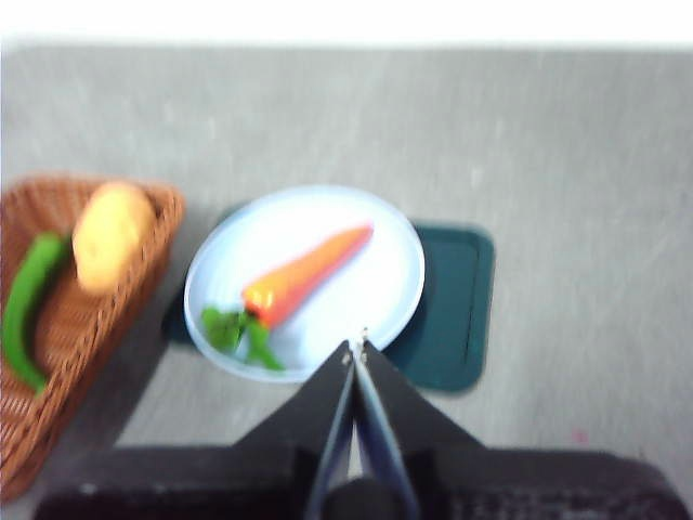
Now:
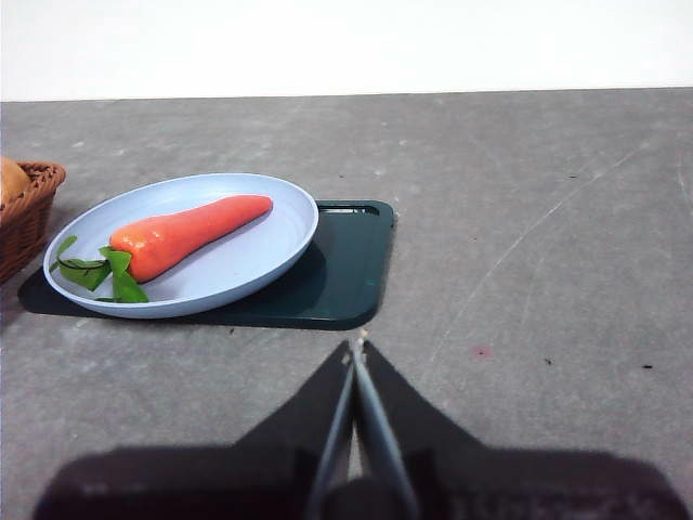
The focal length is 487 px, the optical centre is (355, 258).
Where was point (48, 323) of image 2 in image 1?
[191, 365]
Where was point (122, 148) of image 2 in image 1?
[211, 120]
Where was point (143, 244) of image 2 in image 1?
[270, 304]
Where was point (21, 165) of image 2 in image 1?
[145, 191]
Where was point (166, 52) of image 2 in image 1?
out of view
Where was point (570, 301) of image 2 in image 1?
[667, 382]
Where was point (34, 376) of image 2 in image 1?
[194, 422]
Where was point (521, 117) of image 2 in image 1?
[634, 90]
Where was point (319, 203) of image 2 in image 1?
[417, 223]
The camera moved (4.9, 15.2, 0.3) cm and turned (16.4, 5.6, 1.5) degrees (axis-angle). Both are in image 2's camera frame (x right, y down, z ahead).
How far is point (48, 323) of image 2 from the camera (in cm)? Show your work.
In image 1: (191, 365)
Lens distortion: small
Corrected for the turn = (191, 365) rotated by (-16.4, -5.6, -1.5) degrees = (118, 540)
Disparity in y = 540 - 323 = 217 px
Pixels from centre = 540 - 258 = 282 px
Depth = (focal length * move down - pixels from centre * move ahead) / disparity = (487 * 15.2 - 282 * 0.3) / 217 = (7402.4 - 84.6) / 217 = 7317.8 / 217 = 33.7 cm
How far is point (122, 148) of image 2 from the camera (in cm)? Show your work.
In image 1: (211, 120)
Lens distortion: small
Corrected for the turn = (211, 120) rotated by (-16.4, -5.6, -1.5) degrees = (162, 265)
Disparity in y = 265 - 148 = 117 px
Pixels from centre = 265 - 258 = 7 px
Depth = (focal length * move down - pixels from centre * move ahead) / disparity = (487 * 15.2 - 7 * 0.3) / 117 = (7402.4 - 2.1) / 117 = 7400.3 / 117 = 63.3 cm
